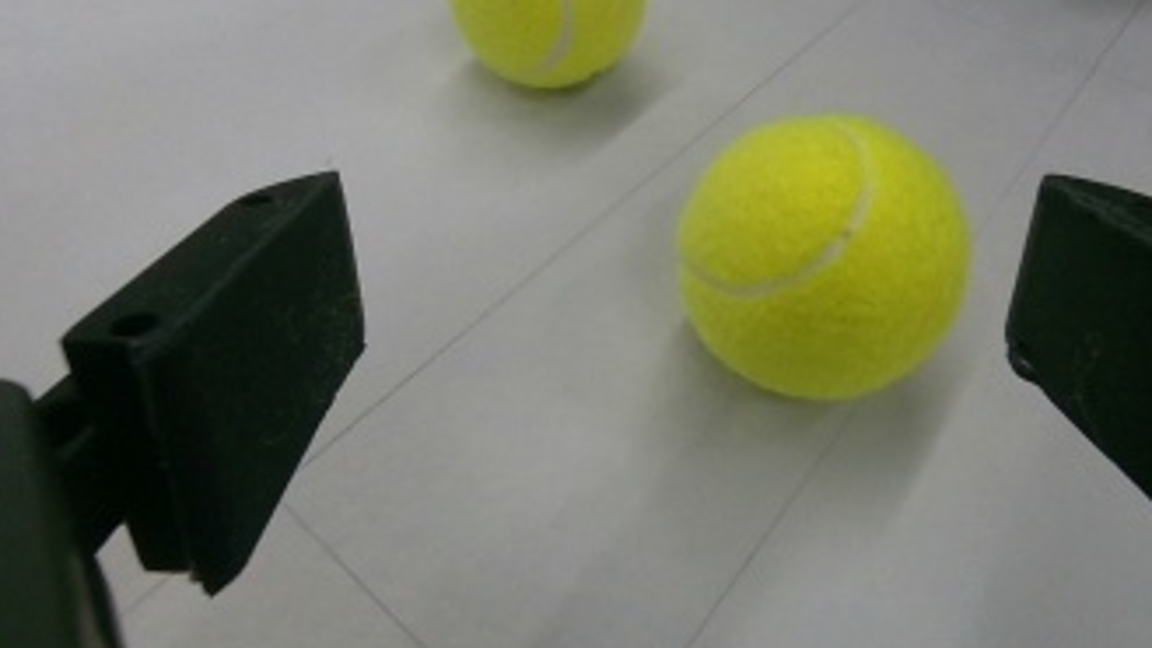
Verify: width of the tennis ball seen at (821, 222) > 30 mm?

yes

